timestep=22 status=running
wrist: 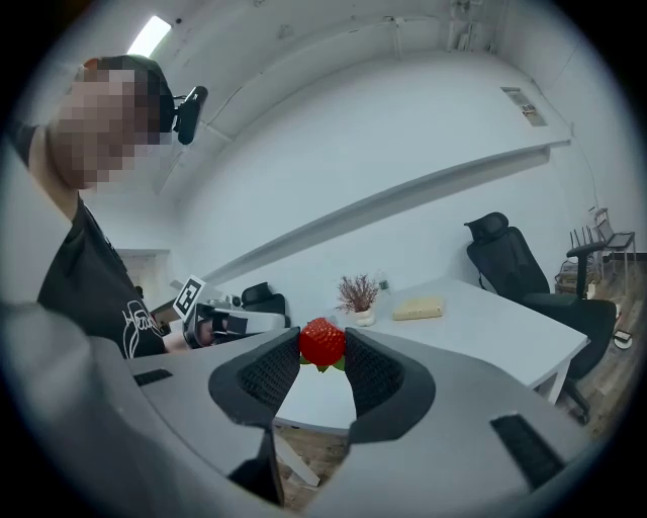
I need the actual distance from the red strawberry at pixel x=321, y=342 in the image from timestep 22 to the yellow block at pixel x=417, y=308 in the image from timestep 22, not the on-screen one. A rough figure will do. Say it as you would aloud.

Sixty-six centimetres

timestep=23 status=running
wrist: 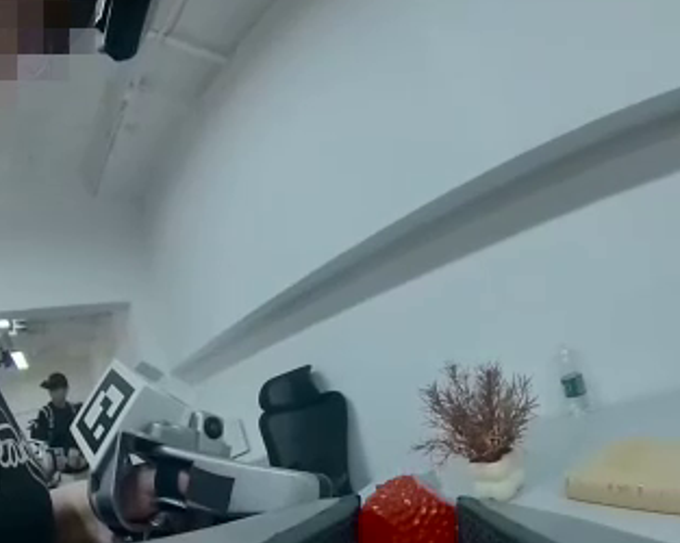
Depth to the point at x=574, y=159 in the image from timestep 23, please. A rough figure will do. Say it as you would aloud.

Seventy-nine centimetres

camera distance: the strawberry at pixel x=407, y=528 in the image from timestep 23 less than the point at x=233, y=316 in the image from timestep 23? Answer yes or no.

Yes

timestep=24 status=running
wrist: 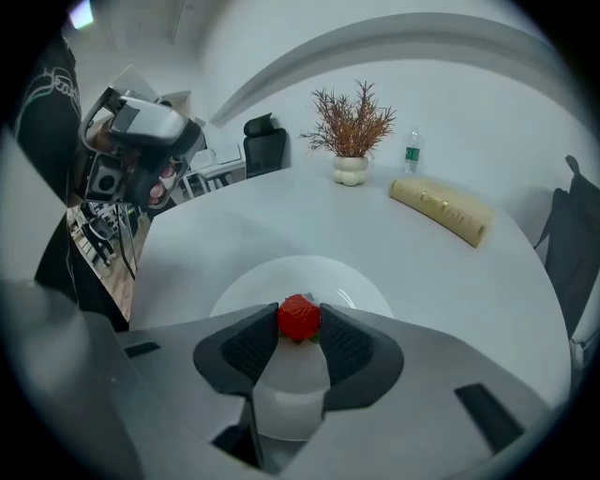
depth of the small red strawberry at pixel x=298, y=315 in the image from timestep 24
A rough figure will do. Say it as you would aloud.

Ten centimetres

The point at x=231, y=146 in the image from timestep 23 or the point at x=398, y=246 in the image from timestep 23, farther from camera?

The point at x=231, y=146 in the image from timestep 23

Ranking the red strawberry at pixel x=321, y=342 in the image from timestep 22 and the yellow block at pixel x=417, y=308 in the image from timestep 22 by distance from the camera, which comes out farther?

The yellow block

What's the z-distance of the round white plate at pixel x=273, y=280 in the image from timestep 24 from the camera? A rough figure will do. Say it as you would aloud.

Fourteen centimetres

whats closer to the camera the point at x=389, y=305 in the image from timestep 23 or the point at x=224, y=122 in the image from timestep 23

The point at x=389, y=305 in the image from timestep 23

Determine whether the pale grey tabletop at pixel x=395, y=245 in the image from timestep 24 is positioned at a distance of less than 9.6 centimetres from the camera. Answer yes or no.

No

